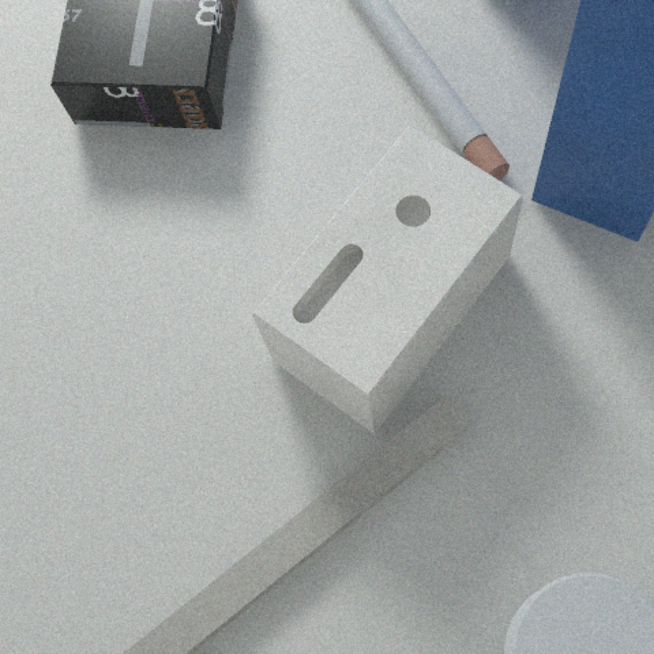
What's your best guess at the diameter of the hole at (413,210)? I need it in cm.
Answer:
0.9 cm
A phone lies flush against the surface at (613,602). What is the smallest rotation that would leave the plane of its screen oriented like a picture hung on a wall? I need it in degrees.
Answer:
90°
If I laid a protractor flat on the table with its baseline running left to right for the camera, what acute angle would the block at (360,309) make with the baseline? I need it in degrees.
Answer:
52°
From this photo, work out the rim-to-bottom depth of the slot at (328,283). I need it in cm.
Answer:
0.7 cm
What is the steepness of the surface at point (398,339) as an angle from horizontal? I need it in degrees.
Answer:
1°
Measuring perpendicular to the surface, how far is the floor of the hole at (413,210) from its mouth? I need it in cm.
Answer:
0.5 cm
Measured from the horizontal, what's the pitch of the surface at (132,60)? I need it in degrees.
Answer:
0°
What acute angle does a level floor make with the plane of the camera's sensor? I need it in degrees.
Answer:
20°
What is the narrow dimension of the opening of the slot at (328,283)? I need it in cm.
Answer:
0.6 cm
